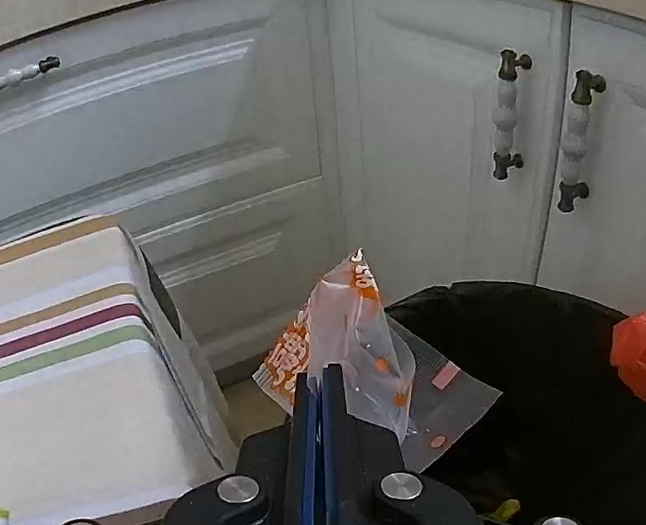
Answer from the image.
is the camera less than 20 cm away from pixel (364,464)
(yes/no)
yes
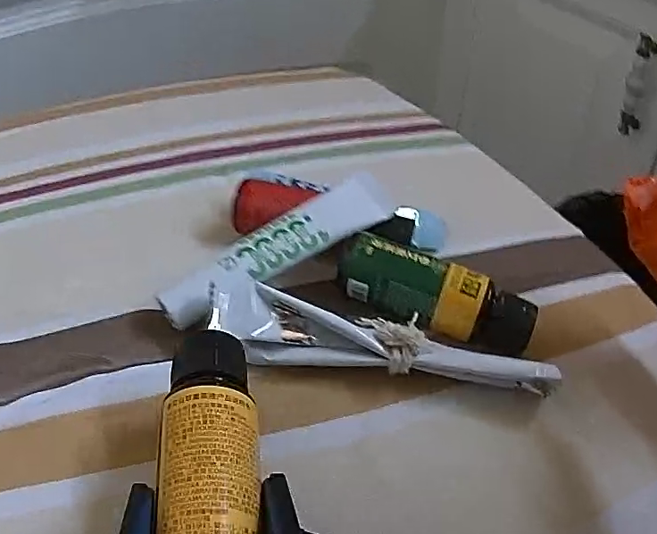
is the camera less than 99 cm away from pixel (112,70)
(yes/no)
yes
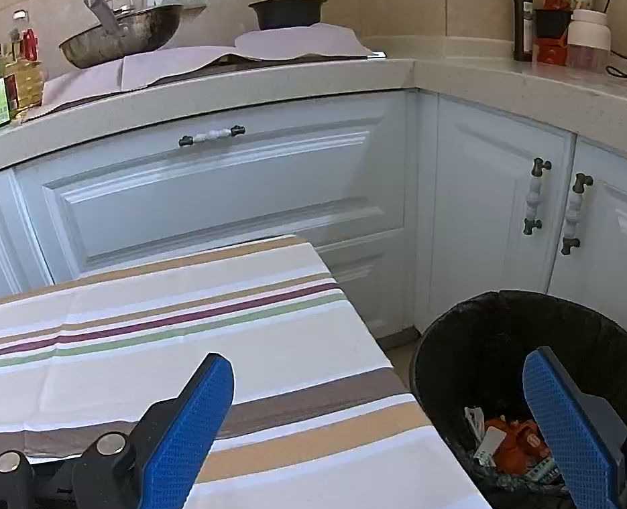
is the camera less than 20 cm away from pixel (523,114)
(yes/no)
no
